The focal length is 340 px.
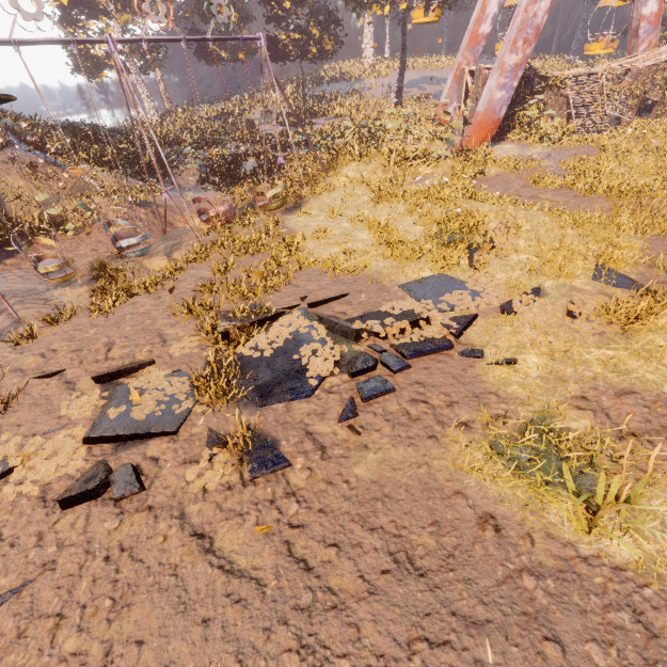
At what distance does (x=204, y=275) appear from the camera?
1080 cm

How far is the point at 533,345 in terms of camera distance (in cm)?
658

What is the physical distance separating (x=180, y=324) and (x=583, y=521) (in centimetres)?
861

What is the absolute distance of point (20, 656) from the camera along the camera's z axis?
368 centimetres

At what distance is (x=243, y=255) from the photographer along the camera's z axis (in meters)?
11.8

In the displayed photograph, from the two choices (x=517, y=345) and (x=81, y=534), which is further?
(x=517, y=345)

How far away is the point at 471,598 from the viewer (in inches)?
144

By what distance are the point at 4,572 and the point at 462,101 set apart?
30.0m

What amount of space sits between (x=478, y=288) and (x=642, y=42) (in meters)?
29.7

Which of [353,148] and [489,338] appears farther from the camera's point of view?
[353,148]

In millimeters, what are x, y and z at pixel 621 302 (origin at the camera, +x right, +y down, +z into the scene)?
(5790, -620, 6920)

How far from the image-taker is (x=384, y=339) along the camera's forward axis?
744cm

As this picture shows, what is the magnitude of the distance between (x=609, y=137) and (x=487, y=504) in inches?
966

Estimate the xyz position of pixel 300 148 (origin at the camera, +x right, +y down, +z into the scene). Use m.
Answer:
(-2.45, -13.57, 25.17)

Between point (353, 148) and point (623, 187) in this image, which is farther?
point (353, 148)

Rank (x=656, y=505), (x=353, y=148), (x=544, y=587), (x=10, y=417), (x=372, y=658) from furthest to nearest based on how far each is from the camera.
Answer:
(x=353, y=148) → (x=10, y=417) → (x=656, y=505) → (x=544, y=587) → (x=372, y=658)

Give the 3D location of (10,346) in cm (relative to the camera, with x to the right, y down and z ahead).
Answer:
(-819, 33, 857)

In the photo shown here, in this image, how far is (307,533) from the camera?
440cm

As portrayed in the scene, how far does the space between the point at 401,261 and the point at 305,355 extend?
5002mm

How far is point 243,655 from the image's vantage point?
3.28m

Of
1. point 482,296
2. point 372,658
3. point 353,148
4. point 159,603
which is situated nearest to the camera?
point 372,658

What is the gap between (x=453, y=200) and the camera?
40.3 ft

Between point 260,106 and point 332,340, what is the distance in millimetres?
45386
